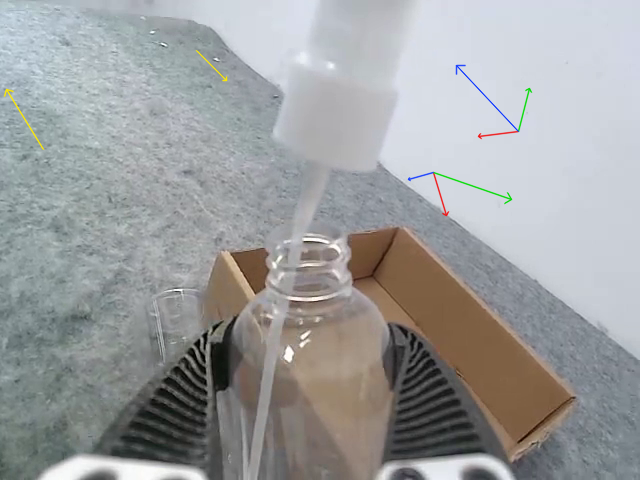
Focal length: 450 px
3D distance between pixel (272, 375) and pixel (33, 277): 0.198 meters
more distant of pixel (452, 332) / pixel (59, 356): pixel (452, 332)
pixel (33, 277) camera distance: 0.242 meters
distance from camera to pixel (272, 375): 0.108 meters
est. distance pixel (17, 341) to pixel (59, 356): 0.021 meters
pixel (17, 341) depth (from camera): 0.213 meters
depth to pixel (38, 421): 0.190 meters
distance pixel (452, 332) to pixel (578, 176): 0.200 meters
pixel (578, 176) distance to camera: 0.403 meters
